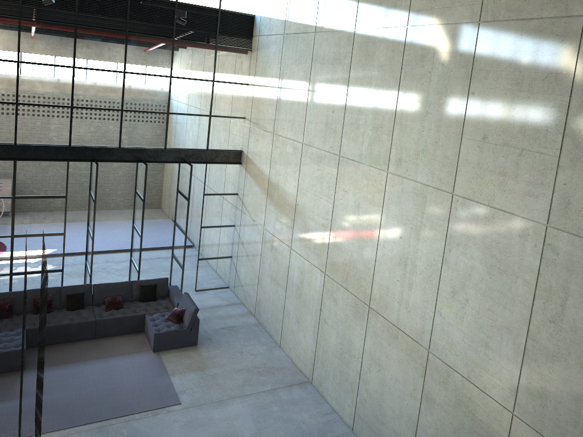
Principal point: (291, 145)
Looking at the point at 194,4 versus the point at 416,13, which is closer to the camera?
the point at 416,13

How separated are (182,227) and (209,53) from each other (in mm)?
4438

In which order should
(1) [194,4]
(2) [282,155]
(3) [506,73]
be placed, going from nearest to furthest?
(3) [506,73]
(2) [282,155]
(1) [194,4]

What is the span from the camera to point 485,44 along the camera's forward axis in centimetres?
637

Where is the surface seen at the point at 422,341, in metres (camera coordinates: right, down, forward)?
(1.88, 2.82, 7.18)

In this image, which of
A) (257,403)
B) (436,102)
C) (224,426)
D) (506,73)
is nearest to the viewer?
(506,73)

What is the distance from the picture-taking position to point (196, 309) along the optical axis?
1058 cm

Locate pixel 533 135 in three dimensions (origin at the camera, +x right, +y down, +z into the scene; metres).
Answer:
(2.77, -0.12, 5.73)

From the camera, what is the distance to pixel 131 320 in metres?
10.8

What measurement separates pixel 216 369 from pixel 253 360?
83 cm

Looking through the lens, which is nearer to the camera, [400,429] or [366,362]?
[400,429]

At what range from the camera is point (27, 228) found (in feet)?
36.7

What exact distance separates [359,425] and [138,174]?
7.55m

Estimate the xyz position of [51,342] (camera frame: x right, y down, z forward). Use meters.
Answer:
(-4.87, 4.00, 10.13)

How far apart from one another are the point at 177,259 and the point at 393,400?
7.03 m

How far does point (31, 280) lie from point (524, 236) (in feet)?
34.4

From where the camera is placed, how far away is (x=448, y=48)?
22.7 feet

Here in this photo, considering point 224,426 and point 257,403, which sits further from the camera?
point 257,403

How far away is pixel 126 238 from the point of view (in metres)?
16.5

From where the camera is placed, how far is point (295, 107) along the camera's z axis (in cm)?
1074

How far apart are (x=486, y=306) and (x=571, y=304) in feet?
3.73

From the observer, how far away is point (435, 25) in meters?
7.16

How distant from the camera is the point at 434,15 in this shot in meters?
7.17
